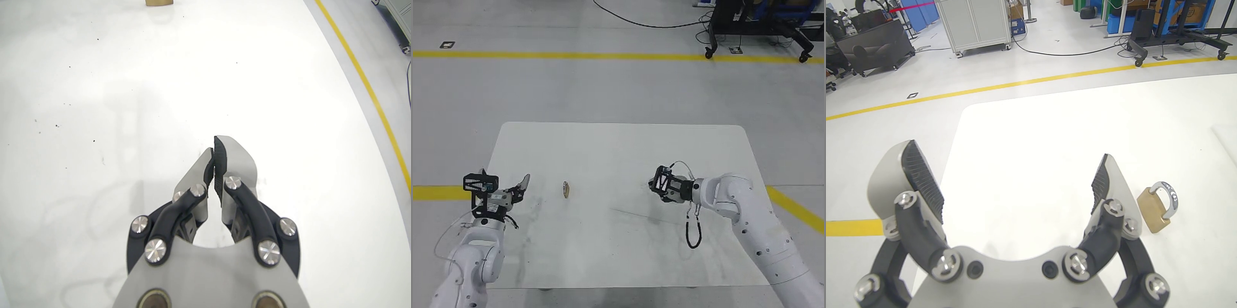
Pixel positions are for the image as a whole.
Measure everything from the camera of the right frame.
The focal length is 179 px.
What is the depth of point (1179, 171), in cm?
25.2
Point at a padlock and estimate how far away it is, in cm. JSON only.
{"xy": [1154, 211], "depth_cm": 20.1}
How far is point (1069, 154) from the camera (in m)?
0.31
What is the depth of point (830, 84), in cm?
299.9
